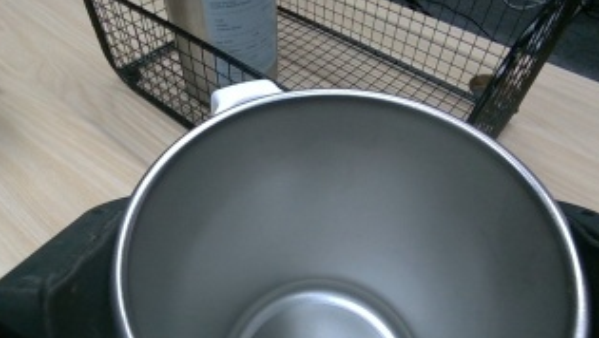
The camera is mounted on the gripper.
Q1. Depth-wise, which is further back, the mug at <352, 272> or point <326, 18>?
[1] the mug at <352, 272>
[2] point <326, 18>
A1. [2] point <326, 18>

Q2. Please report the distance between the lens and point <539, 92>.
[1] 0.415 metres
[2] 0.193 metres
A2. [1] 0.415 metres

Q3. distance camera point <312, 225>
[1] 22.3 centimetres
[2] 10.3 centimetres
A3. [2] 10.3 centimetres

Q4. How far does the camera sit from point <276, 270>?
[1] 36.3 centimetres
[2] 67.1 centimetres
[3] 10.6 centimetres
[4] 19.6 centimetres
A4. [3] 10.6 centimetres

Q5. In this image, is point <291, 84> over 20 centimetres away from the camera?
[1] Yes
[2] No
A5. [1] Yes

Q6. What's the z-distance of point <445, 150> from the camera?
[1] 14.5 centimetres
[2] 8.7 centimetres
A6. [2] 8.7 centimetres

